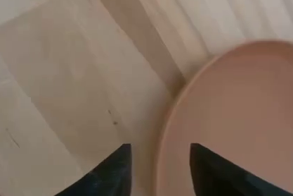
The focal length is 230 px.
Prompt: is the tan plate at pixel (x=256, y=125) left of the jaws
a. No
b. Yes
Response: a

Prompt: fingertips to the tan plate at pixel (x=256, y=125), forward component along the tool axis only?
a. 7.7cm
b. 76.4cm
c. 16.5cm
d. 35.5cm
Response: a

